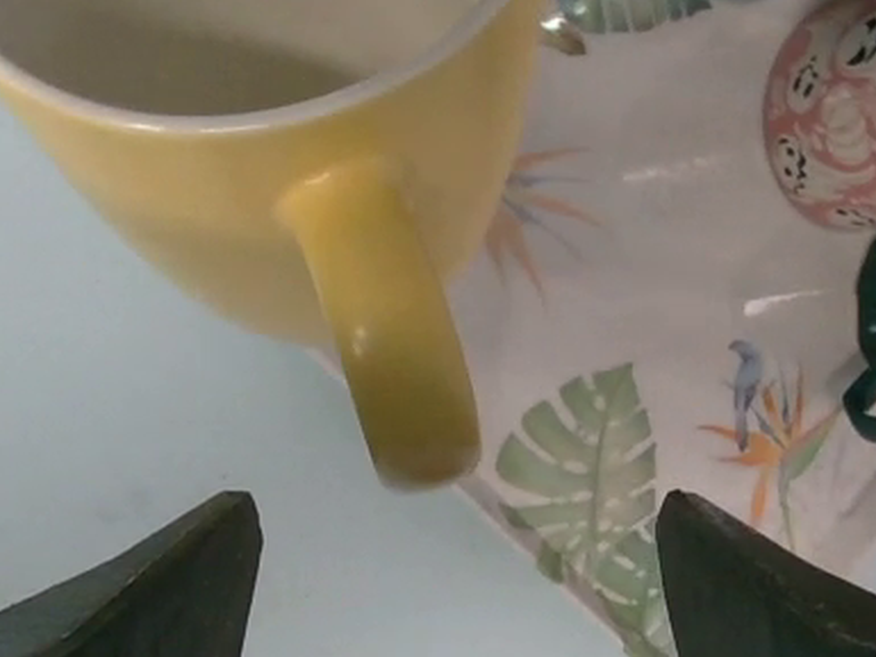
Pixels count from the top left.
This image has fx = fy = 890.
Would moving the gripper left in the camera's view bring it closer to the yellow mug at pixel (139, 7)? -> yes
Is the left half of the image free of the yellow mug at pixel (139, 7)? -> no
